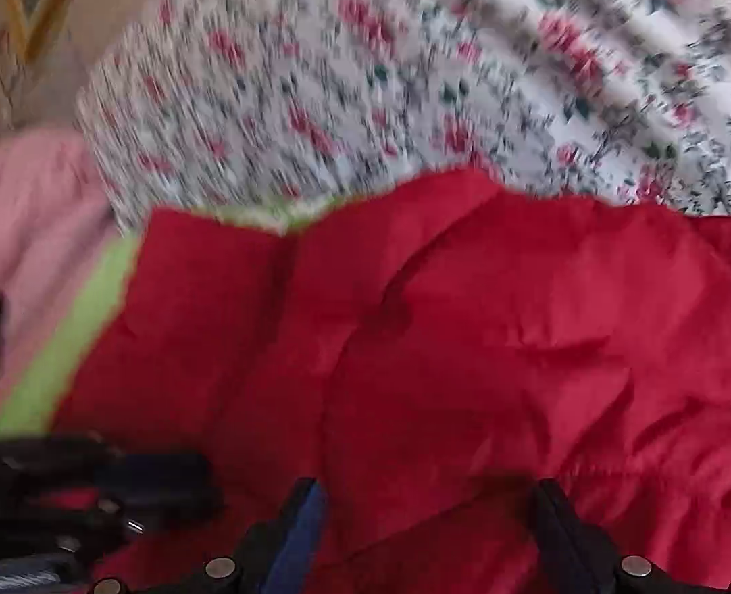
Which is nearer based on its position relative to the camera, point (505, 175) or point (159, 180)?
point (505, 175)

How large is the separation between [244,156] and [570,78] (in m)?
0.314

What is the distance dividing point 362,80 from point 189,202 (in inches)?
13.04

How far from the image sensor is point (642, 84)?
187 millimetres

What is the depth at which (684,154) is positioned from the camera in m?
0.197

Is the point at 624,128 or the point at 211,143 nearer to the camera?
the point at 624,128

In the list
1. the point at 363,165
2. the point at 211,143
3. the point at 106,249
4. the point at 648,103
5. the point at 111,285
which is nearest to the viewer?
the point at 648,103

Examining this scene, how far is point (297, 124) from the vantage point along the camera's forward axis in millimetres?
348

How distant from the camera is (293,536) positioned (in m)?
0.083

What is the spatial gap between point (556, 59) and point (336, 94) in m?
0.168

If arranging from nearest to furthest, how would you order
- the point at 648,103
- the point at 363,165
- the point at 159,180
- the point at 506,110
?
the point at 648,103 → the point at 506,110 → the point at 363,165 → the point at 159,180

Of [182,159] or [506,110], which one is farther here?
[182,159]

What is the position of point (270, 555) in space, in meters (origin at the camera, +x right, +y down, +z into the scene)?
(-0.022, 0.053, 0.074)

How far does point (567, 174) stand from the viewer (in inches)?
10.23

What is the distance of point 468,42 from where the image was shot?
23.2 centimetres

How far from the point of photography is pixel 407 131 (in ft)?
0.996

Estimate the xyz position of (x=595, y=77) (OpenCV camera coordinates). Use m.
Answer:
(0.132, -0.144, 0.203)

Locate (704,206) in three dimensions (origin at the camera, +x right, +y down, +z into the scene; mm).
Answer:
(222, -75, 209)

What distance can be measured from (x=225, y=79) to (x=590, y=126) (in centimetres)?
31.4

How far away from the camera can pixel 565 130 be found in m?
0.239

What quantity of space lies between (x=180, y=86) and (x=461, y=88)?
299 millimetres

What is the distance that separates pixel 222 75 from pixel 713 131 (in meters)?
0.394

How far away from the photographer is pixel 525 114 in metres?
0.248
